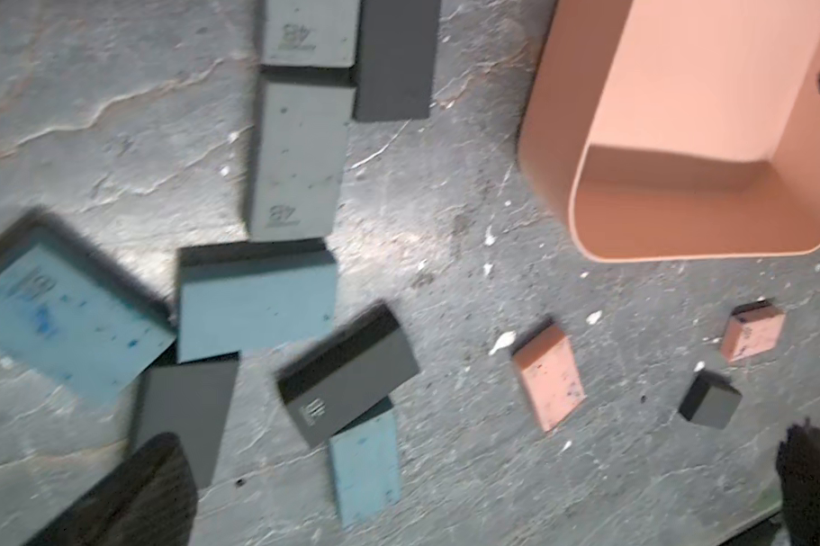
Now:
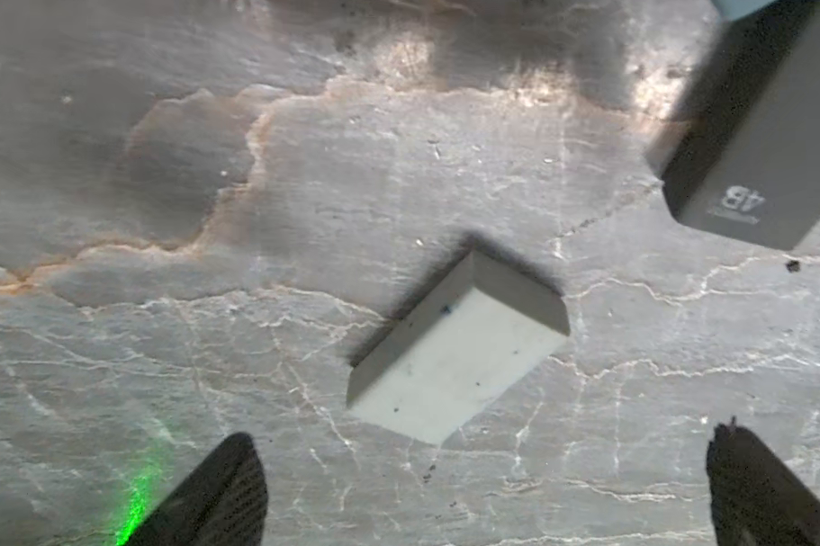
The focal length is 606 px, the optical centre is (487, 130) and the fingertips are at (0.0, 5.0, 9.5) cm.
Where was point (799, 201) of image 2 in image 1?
[201, 458]
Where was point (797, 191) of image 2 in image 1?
[197, 453]
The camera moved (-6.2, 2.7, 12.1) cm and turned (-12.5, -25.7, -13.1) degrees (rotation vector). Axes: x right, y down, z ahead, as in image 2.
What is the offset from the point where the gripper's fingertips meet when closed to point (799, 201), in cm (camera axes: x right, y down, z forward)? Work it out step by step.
Match in image 1: (201, 458)
Lens distortion: small
Without the rotation = (201, 458) rotated by (12.5, 25.7, 13.1) degrees = (460, 247)
Disparity in x = 460 − 799 = -339 px
Pixels from centre = 460 − 487 = -27 px
Depth = (focal length × move right − pixels from centre × move ahead) / disparity = (606 × (-6.2) − (-27) × 12.1) / (-339) = (-3757.2 − (-326.7)) / (-339) = -3430.5 / (-339) = 10.1 cm
Right of the camera = (x − centre x) × depth / focal length = (799 − 487) × 10.1 / 606 = 5.2 cm
Down from the camera = (y − centre y) × depth / focal length = (201 − 130) × 10.1 / 606 = 1.2 cm
Offset = (right, down, depth) − fingertips = (5.2, 1.2, 10.1) − (0.0, 5.0, 9.5) = (5.2, -3.8, 0.6) cm
Would the fingertips close on that exact spot? no
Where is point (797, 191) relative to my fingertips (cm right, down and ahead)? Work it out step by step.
Match in image 1: (197, 453)
Lens distortion: small
Without the rotation = (197, 453) rotated by (12.5, 25.7, 13.1) degrees = (457, 242)
Disparity in x = 457 − 797 = -340 px
Pixels from centre = 457 − 487 = -30 px
Depth = (focal length × move right − pixels from centre × move ahead) / disparity = (606 × (-6.2) − (-30) × 12.1) / (-340) = (-3757.2 − (-363)) / (-340) = -3394.2 / (-340) = 10.0 cm
Right of the camera = (x − centre x) × depth / focal length = (797 − 487) × 10.0 / 606 = 5.1 cm
Down from the camera = (y − centre y) × depth / focal length = (191 − 130) × 10.0 / 606 = 1.0 cm
Offset = (right, down, depth) − fingertips = (5.1, 1.0, 10.0) − (0.0, 5.0, 9.5) = (5.1, -4.0, 0.5) cm
Would the fingertips close on that exact spot? no
